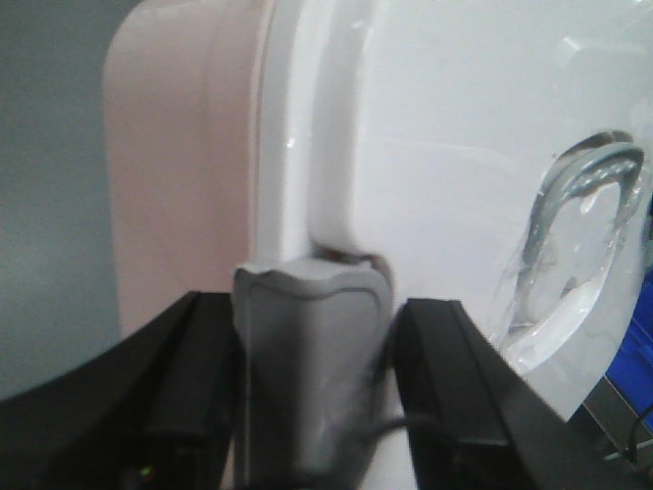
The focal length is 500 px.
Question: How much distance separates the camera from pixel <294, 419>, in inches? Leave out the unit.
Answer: 4.0

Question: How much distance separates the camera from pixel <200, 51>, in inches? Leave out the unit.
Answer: 4.3

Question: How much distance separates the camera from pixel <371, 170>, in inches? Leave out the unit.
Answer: 4.0

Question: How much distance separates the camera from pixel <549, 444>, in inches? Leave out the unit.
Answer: 2.6

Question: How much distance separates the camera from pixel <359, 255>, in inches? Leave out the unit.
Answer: 4.2

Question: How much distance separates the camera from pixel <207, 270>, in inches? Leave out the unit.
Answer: 5.0

